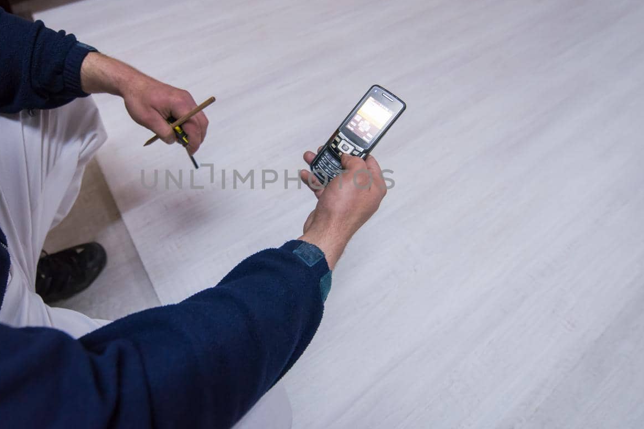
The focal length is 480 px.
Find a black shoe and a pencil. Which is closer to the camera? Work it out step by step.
Black shoe: pixel (69, 271), depth ≈ 71.9 cm
Pencil: pixel (184, 118), depth ≈ 56.7 cm
Compare the depths: 56.7 < 71.9
Closer: pencil
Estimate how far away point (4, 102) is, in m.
0.591
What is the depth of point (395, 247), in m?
0.735
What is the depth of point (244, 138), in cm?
84.6
